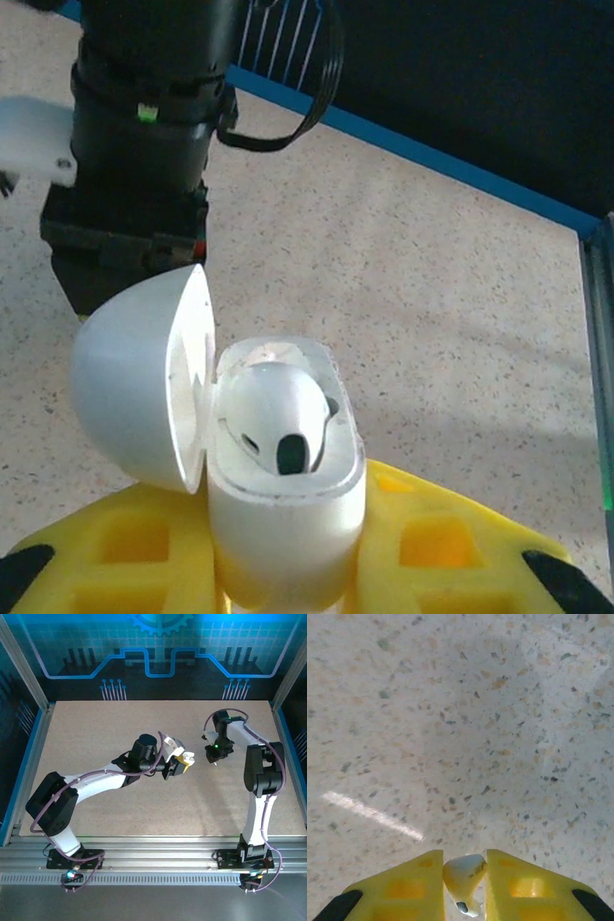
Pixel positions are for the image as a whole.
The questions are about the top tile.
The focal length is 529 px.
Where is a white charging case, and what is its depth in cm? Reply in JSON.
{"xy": [285, 529], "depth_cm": 5.8}
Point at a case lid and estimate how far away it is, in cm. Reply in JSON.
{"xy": [137, 380], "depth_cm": 5.7}
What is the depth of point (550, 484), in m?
0.323
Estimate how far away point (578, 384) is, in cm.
38.5
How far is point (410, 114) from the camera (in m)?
0.567
